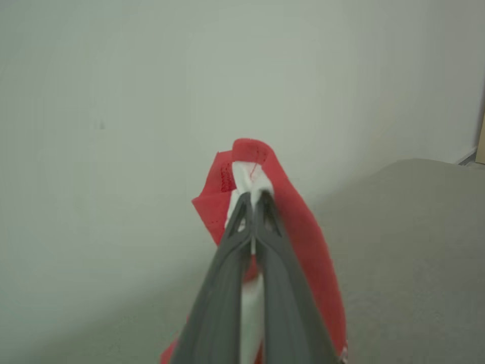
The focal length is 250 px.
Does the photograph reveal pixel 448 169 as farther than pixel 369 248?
Yes

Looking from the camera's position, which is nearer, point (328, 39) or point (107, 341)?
point (107, 341)

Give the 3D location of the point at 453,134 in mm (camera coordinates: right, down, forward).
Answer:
(862, -195, 953)

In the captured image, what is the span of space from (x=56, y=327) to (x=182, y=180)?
0.367 metres

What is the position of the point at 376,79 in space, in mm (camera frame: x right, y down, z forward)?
(380, -292, 686)

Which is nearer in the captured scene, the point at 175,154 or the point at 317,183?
the point at 175,154

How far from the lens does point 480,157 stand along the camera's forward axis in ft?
3.610

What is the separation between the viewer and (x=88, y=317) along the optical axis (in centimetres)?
47.4

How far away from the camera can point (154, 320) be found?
0.354 m

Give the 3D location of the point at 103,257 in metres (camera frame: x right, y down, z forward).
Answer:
(-0.263, 0.144, 0.465)

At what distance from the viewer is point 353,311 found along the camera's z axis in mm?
288

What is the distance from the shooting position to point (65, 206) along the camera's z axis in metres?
0.421

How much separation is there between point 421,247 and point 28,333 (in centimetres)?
69.6

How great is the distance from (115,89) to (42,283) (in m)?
0.363

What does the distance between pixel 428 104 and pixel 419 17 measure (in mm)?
276

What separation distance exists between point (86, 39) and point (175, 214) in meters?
0.331

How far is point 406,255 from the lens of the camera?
34.9 centimetres

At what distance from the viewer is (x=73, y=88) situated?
393 millimetres

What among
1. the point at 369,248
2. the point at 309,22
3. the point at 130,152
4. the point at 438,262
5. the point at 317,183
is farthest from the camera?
the point at 317,183

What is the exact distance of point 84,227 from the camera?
441 millimetres

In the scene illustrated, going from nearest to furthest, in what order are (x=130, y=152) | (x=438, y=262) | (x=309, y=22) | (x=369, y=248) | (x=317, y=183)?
1. (x=438, y=262)
2. (x=369, y=248)
3. (x=130, y=152)
4. (x=309, y=22)
5. (x=317, y=183)

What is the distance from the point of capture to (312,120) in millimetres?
618

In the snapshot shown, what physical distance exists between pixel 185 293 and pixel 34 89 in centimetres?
38.8
